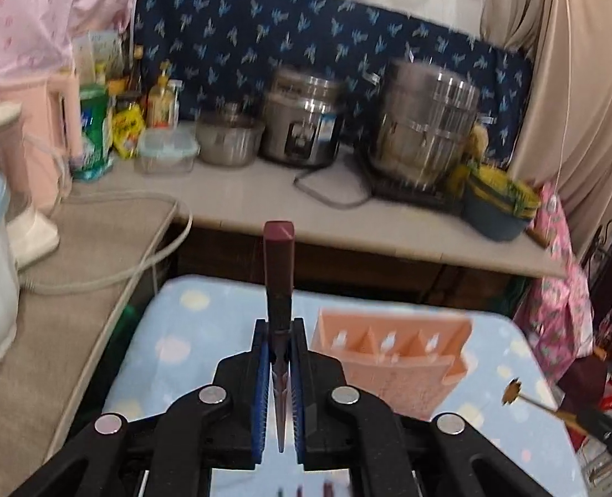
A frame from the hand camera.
The point at <375, 329> has a depth from the camera of 360 millimetres.
The point at <278, 34> has a depth from the camera of 942 millimetres.
The point at <230, 111> has a depth from the camera of 820 millimetres.
The point at <358, 246> has a depth from the camera of 690 millimetres.
The point at <330, 53> has a depth from the camera of 985 millimetres.
The point at <503, 154> has a depth from the camera of 1068 millimetres.
In camera coordinates, the point at <304, 127> has a depth of 851 millimetres.
